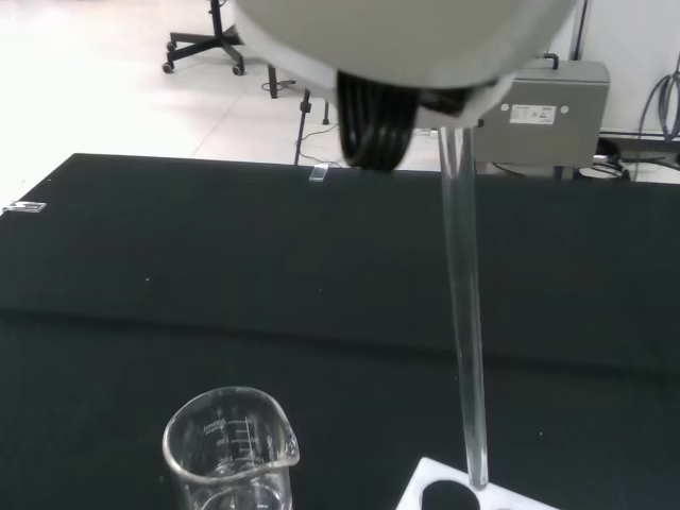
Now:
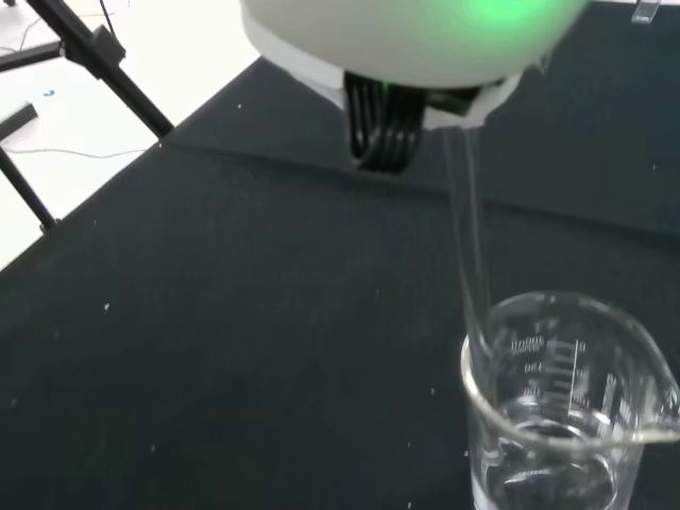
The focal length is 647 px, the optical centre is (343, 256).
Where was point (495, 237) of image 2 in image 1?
[211, 353]
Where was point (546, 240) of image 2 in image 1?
[247, 351]
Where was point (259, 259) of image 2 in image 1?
[11, 399]
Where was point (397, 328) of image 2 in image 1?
[135, 436]
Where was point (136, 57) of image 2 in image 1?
out of view
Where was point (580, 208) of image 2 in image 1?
[271, 324]
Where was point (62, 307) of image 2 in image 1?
out of view
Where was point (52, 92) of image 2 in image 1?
out of view
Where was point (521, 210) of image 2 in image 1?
[229, 330]
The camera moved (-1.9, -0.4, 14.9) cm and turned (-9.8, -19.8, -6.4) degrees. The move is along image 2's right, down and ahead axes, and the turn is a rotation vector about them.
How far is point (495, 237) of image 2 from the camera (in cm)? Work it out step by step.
In image 1: (211, 353)
Lens distortion: small
Without the rotation = (211, 353) rotated by (9.8, 19.8, 6.4) degrees = (434, 238)
Shift in x = 434 - 495 = -61 px
Pixels from centre = 434 - 343 = 91 px
Depth = (focal length × move right - pixels from centre × move ahead) / shift = (647 × (-1.9) - 91 × 14.9) / (-61) = (-1229.3 - 1355.9) / (-61) = -2585.2 / (-61) = 42.4 cm
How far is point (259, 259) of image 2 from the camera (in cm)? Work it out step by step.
In image 1: (11, 399)
Lens distortion: small
Without the rotation = (11, 399) rotated by (9.8, 19.8, 6.4) degrees = (257, 255)
Shift in y = 255 - 259 = -4 px, too small to triangulate
Depth ≈ 44.5 cm
